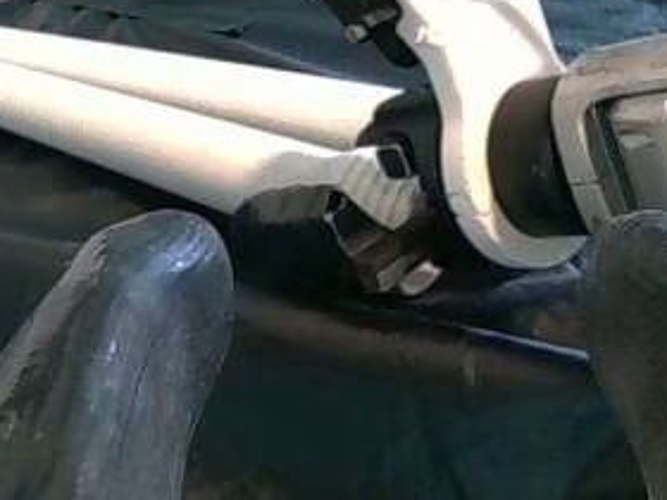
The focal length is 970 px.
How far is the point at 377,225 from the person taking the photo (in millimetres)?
299

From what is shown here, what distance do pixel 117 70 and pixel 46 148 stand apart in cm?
4.7

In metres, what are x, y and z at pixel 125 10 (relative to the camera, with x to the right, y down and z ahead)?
(-0.121, -0.139, 0.550)

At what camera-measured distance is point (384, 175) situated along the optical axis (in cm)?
29.4

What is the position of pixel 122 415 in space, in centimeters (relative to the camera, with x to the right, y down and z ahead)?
(-1.5, 1.2, 7.0)

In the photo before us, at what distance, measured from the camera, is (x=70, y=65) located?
0.42 metres

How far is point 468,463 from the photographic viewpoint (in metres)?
0.26

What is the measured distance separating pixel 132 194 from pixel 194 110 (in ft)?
0.16

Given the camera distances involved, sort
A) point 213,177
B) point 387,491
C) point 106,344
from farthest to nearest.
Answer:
point 213,177, point 387,491, point 106,344

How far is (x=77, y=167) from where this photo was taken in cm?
39.2

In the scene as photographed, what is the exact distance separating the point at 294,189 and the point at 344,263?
0.03 m

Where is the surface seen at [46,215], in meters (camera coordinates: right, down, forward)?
(-0.107, -0.013, 0.362)

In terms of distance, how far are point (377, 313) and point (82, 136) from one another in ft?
0.52

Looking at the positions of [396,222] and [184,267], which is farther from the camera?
[396,222]

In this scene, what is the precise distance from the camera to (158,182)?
372 mm

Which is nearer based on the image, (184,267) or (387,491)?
(184,267)

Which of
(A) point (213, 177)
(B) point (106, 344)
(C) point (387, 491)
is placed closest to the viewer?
(B) point (106, 344)

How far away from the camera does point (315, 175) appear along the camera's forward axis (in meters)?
0.32

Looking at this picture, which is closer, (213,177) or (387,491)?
(387,491)

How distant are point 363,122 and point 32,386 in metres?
0.30

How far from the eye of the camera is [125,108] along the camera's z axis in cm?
38.9

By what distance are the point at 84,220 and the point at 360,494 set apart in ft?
0.53

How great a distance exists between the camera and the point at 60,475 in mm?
63
